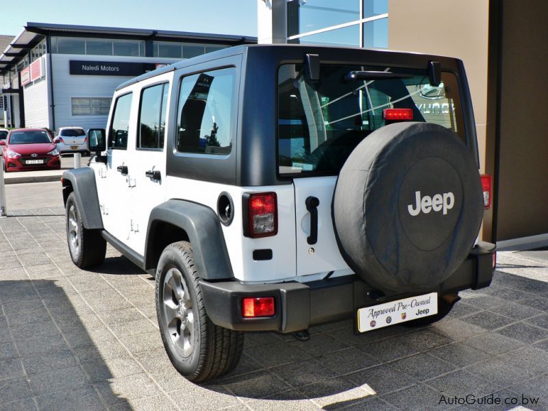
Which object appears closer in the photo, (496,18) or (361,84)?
(361,84)

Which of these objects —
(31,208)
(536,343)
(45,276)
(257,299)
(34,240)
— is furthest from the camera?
(31,208)

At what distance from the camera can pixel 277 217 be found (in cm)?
292

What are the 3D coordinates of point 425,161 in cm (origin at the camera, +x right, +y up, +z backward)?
(74, 22, -285)

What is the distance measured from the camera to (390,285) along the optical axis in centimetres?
289

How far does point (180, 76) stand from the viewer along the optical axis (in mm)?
3668

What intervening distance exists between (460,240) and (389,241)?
1.59 feet

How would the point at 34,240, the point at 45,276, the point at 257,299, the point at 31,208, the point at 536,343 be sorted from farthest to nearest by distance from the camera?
1. the point at 31,208
2. the point at 34,240
3. the point at 45,276
4. the point at 536,343
5. the point at 257,299

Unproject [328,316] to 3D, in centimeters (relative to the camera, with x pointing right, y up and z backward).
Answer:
(28, -56, -294)

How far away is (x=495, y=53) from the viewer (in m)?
6.52

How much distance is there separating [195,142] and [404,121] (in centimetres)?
122

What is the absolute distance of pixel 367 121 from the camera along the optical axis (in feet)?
10.9

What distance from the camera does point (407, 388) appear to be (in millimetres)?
3285

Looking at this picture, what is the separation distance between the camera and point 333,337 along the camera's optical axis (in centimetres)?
409

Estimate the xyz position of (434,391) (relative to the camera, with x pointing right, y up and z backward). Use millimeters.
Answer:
(895, -1036, -3238)

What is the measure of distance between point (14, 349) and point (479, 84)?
5389 millimetres

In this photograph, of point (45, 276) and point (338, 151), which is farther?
point (45, 276)

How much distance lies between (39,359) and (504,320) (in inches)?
131

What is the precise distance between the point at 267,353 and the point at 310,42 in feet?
27.5

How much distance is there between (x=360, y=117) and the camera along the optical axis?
3.28 meters

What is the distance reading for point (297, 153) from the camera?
3.03 meters

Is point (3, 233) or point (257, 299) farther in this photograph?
point (3, 233)

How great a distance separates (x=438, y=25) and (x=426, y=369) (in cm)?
489
